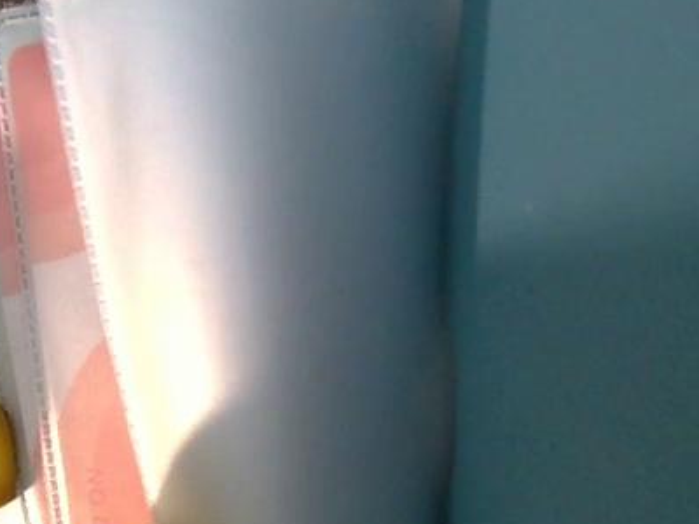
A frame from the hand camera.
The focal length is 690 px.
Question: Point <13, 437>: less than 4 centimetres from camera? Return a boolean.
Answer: false

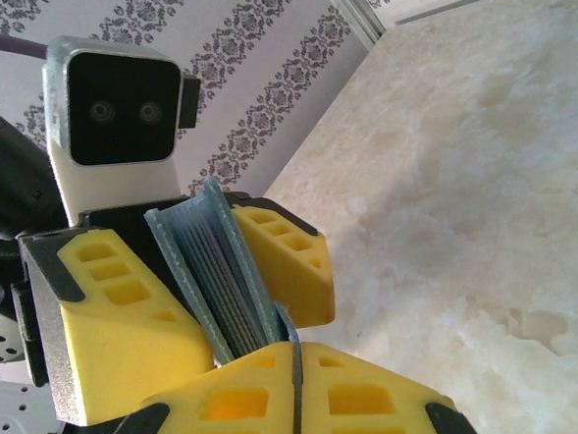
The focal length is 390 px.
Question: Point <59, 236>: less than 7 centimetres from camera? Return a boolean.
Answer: false

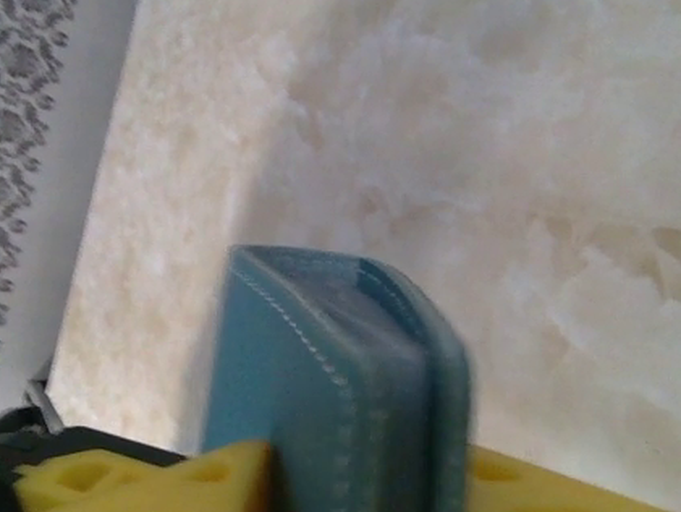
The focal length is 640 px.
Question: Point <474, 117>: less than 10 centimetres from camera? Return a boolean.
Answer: false

